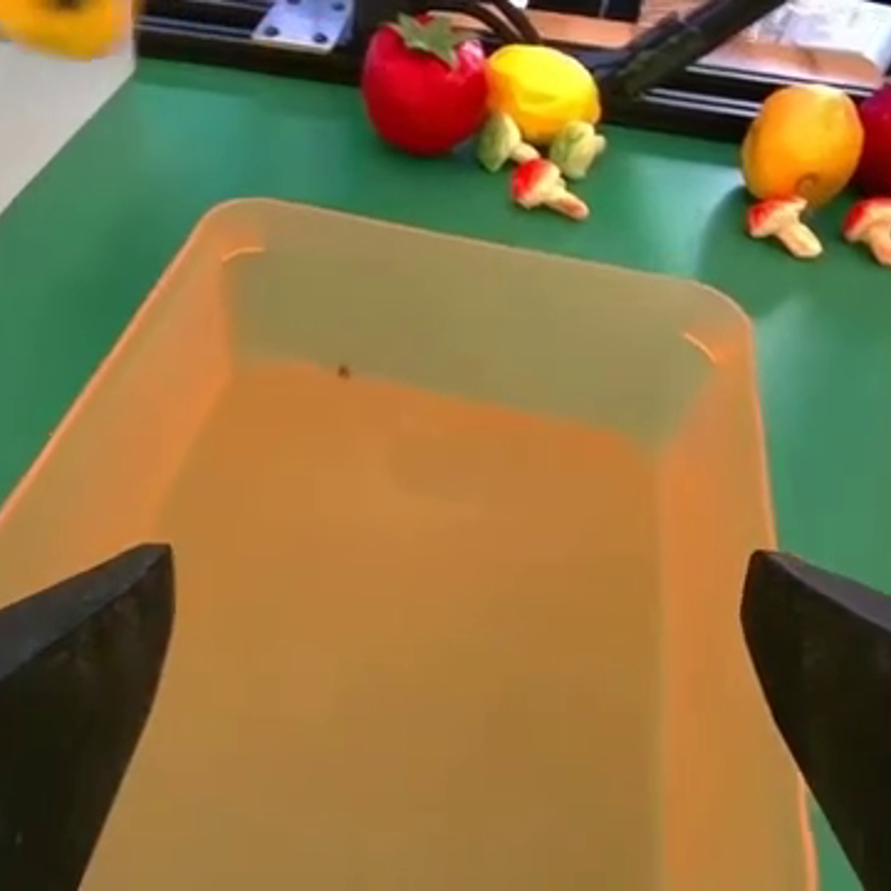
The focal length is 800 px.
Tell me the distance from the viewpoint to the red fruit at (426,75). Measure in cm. Maybe 41.2 centimetres.
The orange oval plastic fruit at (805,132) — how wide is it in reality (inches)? I'd say 2.2 inches.
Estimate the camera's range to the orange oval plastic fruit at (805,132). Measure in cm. Approximately 41.3 centimetres.
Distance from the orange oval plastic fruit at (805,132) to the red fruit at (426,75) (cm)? I'd say 19.9 centimetres.
